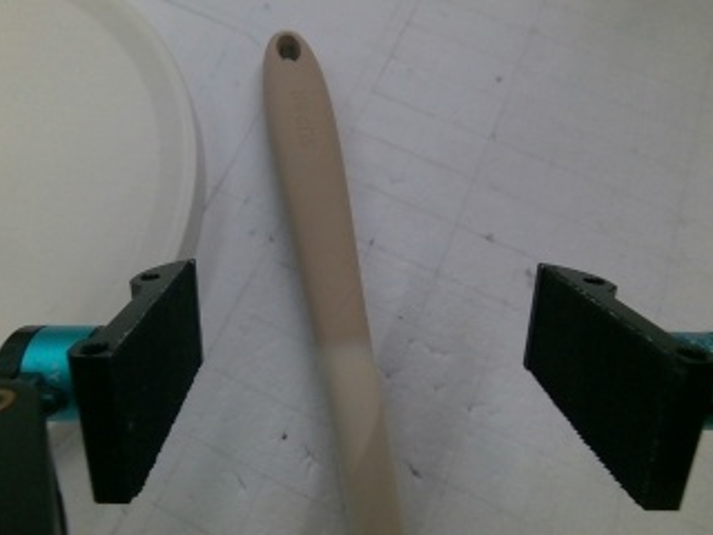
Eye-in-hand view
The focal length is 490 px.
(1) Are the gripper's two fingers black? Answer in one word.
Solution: yes
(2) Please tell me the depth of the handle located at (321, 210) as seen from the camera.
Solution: 14.8 centimeters
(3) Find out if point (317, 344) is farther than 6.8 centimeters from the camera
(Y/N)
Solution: Y
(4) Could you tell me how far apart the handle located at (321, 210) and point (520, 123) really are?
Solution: 9.1 centimeters
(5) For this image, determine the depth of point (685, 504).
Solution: 14.6 centimeters
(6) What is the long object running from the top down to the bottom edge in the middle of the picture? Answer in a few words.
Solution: a beige utensil handle
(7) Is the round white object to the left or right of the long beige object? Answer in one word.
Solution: left
